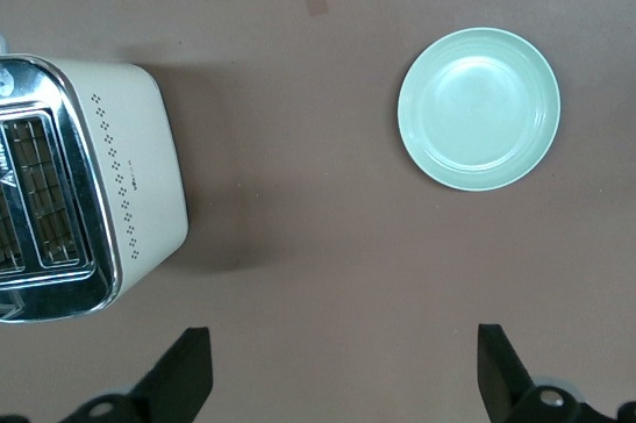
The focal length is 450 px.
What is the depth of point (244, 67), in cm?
56.5
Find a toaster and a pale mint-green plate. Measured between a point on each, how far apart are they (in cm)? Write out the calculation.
Toaster: at (94, 206), depth ≈ 41.1 cm
Pale mint-green plate: at (479, 102), depth ≈ 56.6 cm
Difference in the image plane ≈ 40.6 cm
Depth difference = 56.6 - 41.1 = 15.5 cm
Straight-line distance = √(difference in the image plane² + depth difference²) = √(40.6² + 15.5²) = 43.5 cm
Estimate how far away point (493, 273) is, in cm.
61.4
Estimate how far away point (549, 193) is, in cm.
59.4
